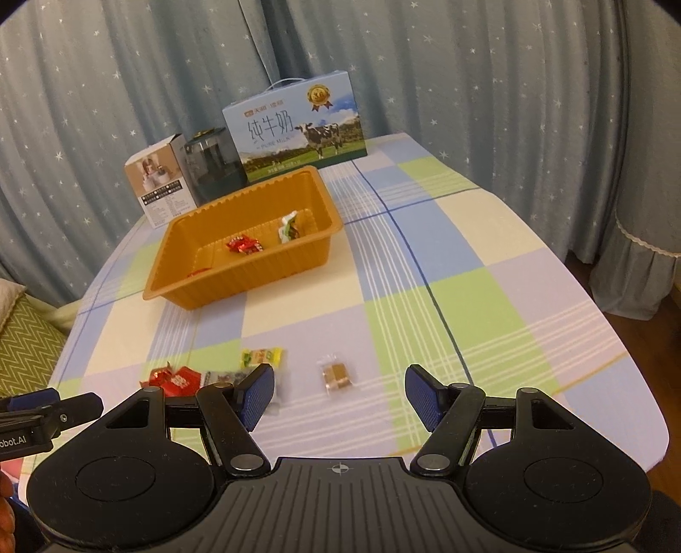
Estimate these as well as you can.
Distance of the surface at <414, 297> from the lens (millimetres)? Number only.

339

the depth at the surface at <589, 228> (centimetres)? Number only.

105.9

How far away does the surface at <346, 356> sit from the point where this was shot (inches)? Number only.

12.0

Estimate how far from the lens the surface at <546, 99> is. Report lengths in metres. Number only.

0.748

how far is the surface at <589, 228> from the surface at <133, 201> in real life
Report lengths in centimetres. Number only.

177.8

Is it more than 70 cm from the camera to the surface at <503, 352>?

No.

